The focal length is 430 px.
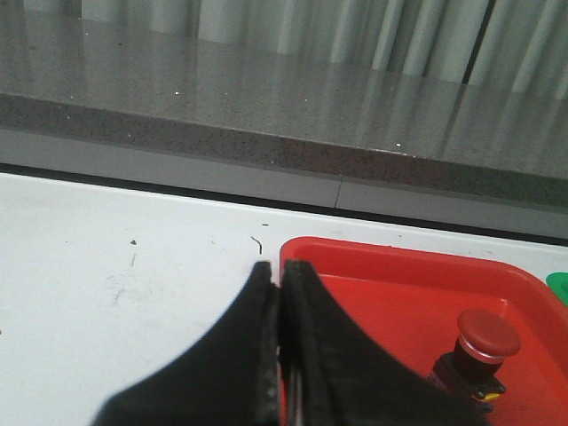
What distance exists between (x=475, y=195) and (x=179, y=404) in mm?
551

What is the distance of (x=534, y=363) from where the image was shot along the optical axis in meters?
0.367

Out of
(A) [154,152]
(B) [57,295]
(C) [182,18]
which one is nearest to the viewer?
(B) [57,295]

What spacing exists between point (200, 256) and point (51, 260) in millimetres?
131

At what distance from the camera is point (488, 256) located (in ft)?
1.714

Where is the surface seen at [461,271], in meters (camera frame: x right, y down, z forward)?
(0.175, 0.077, 0.433)

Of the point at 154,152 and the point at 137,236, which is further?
the point at 154,152

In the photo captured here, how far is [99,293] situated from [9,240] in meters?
0.117

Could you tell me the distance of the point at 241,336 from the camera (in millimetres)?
79

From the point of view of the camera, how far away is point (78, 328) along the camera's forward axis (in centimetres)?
32.6

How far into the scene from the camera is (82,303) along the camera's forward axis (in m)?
0.349

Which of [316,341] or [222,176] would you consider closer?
[316,341]

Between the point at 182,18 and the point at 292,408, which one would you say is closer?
the point at 292,408

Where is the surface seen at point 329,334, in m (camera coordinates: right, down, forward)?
(0.008, 0.026, 0.081)

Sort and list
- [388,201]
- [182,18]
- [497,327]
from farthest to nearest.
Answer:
1. [182,18]
2. [388,201]
3. [497,327]

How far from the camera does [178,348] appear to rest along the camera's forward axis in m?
0.323

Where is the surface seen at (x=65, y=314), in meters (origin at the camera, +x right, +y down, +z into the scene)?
(-0.168, 0.093, 0.336)

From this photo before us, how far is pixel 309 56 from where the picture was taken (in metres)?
1.123

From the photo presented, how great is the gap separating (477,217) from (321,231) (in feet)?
0.699

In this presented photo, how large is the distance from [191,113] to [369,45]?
0.724m

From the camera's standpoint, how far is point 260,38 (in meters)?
1.108

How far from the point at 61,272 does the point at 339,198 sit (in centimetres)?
32.0

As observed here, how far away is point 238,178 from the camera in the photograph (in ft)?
1.761
